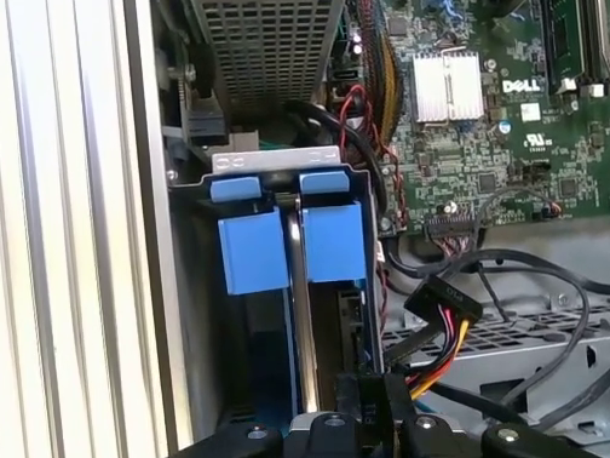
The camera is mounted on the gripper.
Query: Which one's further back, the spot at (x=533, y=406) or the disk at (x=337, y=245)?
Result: The spot at (x=533, y=406), I'd say.
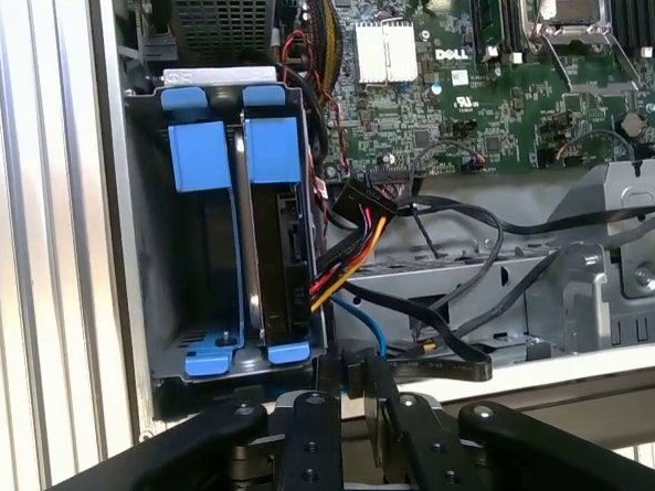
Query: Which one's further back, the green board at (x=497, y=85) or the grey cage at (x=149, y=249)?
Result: The green board, I'd say.
